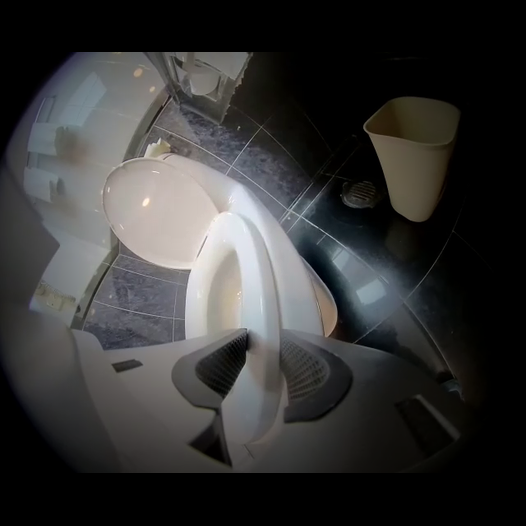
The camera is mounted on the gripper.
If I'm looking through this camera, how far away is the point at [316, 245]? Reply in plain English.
21.0 inches, roughly.
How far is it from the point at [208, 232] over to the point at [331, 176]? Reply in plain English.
roughly 27.0 inches
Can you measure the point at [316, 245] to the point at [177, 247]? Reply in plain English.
About 22.3 inches, straight-line.
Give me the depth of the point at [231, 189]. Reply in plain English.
I'd estimate 14.6 inches.
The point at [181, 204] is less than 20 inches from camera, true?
yes
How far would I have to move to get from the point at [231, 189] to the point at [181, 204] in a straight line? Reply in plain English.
About 6.5 inches.
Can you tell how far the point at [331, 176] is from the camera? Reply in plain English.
About 21.3 inches from the camera.
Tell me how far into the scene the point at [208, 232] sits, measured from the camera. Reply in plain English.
The point at [208, 232] sits about 13.9 inches away.
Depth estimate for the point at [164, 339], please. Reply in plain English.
Close to 16.3 inches.
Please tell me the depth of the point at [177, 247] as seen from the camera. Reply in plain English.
Approximately 15.1 inches.
